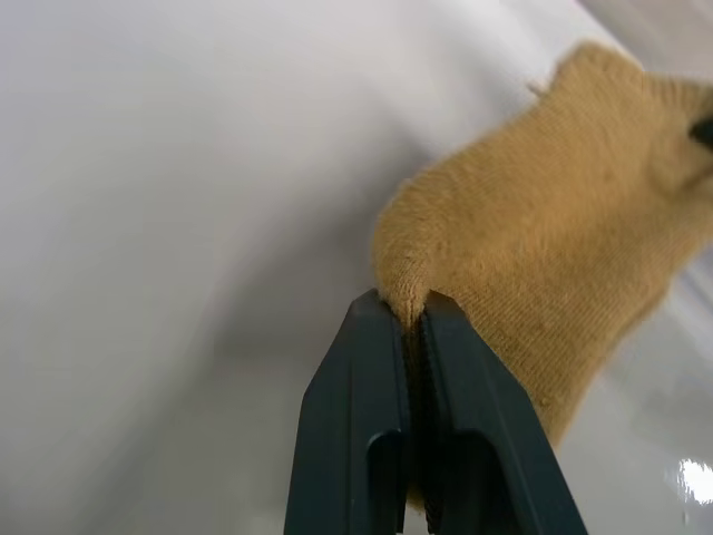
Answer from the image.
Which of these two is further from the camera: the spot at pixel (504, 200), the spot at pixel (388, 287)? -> The spot at pixel (504, 200) is further away.
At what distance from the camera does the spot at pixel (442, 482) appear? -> Roughly 6.3 cm from the viewpoint.
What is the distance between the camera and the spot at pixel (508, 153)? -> Maybe 11.0 cm.
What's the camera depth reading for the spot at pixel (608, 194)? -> That's 13.1 cm.
